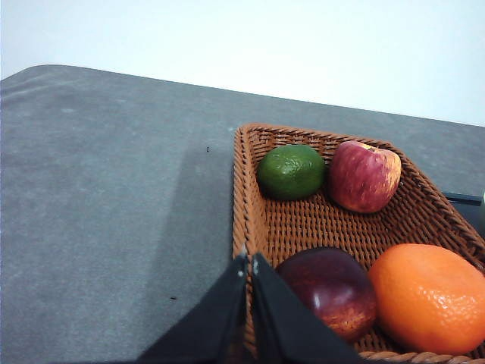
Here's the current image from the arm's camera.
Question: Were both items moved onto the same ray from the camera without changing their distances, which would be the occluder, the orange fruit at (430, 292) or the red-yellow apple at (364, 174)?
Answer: the orange fruit

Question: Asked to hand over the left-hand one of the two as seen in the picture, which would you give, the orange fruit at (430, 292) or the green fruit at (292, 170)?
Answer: the green fruit

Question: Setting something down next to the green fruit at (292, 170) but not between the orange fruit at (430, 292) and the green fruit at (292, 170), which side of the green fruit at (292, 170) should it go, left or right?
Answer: left

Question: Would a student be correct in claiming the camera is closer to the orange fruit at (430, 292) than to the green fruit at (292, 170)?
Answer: yes

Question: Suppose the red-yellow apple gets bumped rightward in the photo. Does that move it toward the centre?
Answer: no

